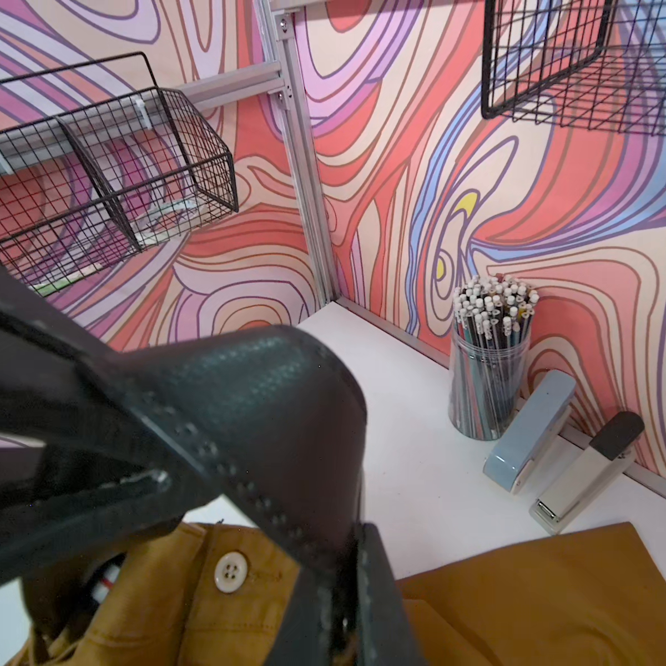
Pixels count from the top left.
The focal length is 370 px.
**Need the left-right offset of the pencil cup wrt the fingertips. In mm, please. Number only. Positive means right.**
144

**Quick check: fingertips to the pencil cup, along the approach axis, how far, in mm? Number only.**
295

